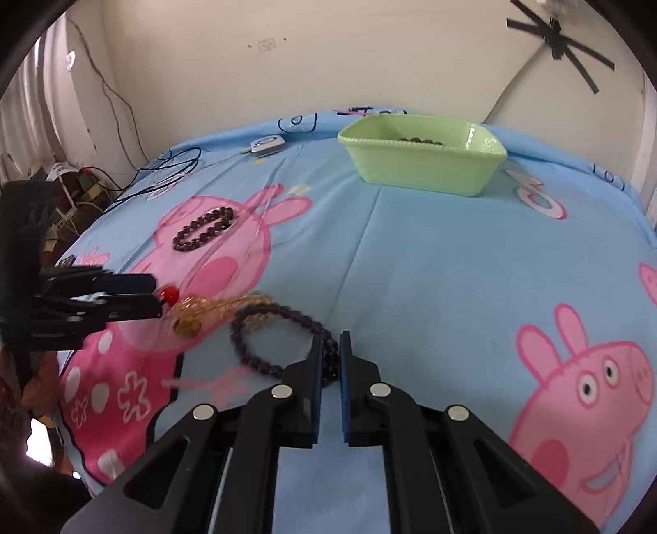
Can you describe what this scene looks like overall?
A surface covered with a light blue cloth printed with pink cartoon pigs holds a pale green container and some dark beaded loops, along with a gold-coloured item. Black gripper jaws reach in from the bottom, and another dark gripper is visible at the left. Behind the surface is a plain, light-coloured wall with black tape stuck on it.

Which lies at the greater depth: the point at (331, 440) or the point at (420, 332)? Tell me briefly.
I'd go with the point at (420, 332).

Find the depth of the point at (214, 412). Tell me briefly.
It's about 6.3 centimetres away.

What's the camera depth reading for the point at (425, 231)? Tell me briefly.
I'd estimate 18.5 centimetres.

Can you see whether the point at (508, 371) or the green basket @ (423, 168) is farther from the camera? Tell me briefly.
The green basket @ (423, 168) is the farther one.

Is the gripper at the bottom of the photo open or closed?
The gripper looks slightly open, with a narrow gap between its jaws.

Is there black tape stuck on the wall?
Yes, strips of black tape are stuck on the wall at the upper right.

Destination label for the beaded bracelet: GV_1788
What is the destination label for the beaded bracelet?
The destination label is GV_1788.

